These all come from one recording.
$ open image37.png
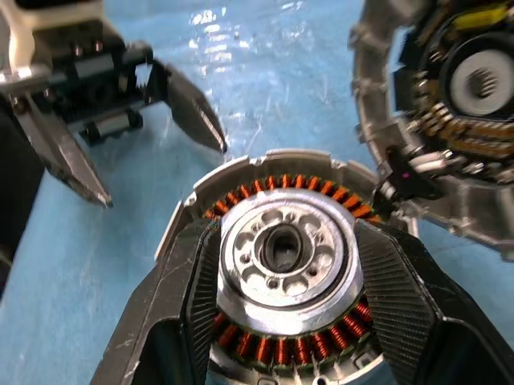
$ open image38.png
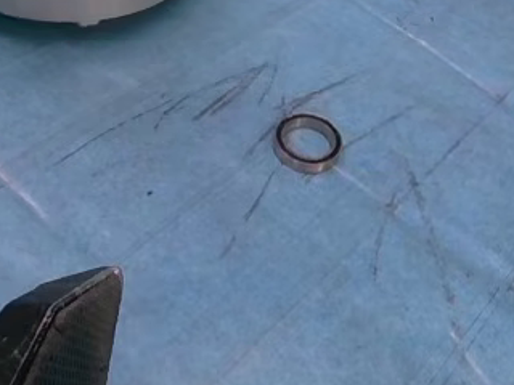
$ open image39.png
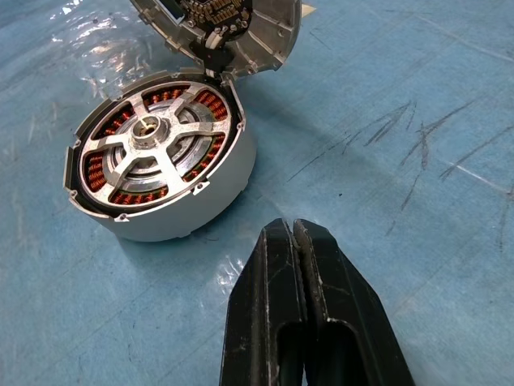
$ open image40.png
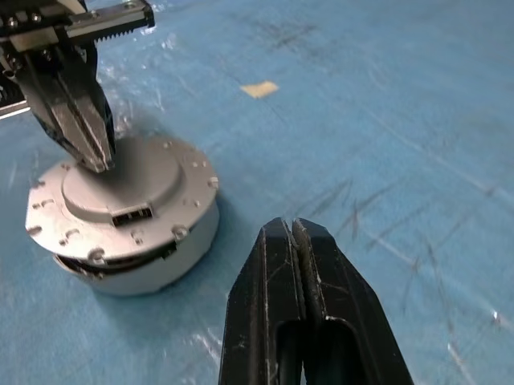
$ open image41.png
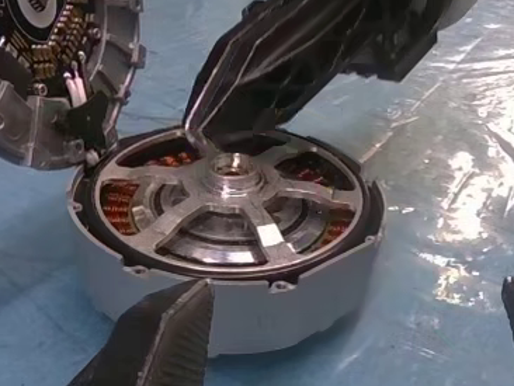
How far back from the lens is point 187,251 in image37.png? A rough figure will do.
78 mm.
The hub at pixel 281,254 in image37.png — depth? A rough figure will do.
116 mm.
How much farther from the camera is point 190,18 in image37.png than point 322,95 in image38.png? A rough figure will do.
137 mm.
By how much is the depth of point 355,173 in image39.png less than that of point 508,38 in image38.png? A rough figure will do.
92 mm.
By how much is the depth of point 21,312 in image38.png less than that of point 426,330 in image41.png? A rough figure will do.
91 mm.
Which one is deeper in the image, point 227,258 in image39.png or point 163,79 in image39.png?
Point 163,79 in image39.png.
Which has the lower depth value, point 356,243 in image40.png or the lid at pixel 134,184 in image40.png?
The lid at pixel 134,184 in image40.png.
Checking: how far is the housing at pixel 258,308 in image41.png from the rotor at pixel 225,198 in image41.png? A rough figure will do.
40 mm.
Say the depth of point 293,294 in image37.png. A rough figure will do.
103 mm.
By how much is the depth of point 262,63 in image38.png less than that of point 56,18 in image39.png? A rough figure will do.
139 mm.
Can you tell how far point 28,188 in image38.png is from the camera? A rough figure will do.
165 mm.
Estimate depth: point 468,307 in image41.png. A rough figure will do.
180 mm.
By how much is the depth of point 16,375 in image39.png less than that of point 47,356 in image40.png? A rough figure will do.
27 mm.
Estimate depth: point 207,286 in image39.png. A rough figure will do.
140 mm.
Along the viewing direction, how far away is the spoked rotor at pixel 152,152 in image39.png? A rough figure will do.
144 mm.
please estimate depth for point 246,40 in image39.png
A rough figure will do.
143 mm.
